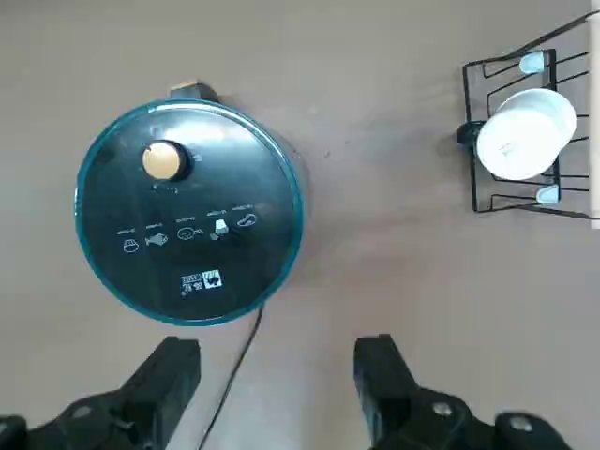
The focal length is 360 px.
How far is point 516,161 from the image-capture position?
0.43 metres

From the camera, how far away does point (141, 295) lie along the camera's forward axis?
341 mm

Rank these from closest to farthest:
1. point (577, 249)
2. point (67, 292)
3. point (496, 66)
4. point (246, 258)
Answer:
point (246, 258) < point (496, 66) < point (577, 249) < point (67, 292)

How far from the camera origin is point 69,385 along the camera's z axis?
2.146 ft

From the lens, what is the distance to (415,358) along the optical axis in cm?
62.7

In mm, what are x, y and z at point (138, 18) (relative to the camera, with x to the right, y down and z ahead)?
(-249, -319, 544)

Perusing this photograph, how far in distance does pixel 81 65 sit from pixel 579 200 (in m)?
0.81

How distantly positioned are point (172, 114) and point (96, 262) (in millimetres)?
156

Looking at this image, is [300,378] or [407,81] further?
[300,378]

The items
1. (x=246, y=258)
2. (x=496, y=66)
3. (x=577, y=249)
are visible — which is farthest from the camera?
(x=577, y=249)

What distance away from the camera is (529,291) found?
60.0cm

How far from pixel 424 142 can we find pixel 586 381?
504 mm

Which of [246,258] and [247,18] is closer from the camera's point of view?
[246,258]

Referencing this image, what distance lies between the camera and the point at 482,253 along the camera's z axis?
0.59 m

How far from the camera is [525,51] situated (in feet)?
1.73

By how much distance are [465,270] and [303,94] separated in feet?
1.27

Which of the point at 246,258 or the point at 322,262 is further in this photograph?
the point at 322,262

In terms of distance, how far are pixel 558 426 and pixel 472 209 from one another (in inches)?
16.85

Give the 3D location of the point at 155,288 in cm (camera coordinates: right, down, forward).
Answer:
(-13.9, 5.6, 34.0)

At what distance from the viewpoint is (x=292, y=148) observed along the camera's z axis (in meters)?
0.57

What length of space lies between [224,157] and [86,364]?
55.0 centimetres

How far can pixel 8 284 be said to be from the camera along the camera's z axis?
624 mm

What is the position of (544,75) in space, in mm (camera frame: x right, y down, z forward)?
(360, -229, 535)
